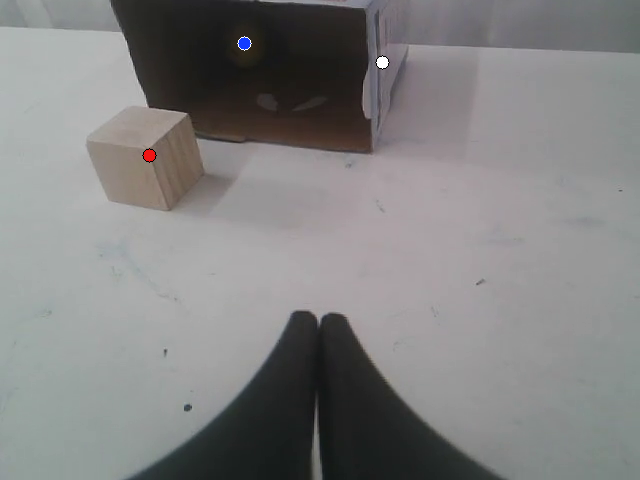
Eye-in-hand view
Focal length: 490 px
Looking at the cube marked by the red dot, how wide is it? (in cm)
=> Around 8.5 cm, I'd say.
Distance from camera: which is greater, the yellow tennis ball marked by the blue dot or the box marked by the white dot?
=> Probably the yellow tennis ball.
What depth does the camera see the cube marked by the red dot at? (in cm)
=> The cube marked by the red dot sits about 37.9 cm away.
